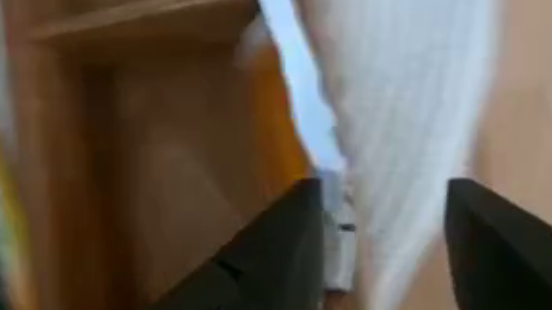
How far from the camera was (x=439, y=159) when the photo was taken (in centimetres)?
18.4

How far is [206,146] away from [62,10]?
57 mm

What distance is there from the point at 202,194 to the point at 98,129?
0.036m

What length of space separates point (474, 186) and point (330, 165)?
29 millimetres

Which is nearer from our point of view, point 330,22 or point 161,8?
point 161,8

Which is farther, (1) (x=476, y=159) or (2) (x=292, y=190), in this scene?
(1) (x=476, y=159)

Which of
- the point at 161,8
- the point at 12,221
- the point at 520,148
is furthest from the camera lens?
the point at 12,221

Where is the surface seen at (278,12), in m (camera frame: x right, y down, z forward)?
(0.001, -0.029, 0.123)

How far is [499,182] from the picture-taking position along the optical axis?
18.2 cm

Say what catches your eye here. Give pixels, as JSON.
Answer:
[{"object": "orange tea sachet", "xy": [286, 85]}]

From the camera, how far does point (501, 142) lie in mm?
183

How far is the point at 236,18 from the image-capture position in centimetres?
16.5

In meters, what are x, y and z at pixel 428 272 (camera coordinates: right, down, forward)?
(0.045, 0.035, 0.185)

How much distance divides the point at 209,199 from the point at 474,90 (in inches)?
3.40

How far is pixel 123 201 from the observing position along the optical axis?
0.640 feet

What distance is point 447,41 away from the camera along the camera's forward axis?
186 mm

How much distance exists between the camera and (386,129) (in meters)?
0.188

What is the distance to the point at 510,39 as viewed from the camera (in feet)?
0.602
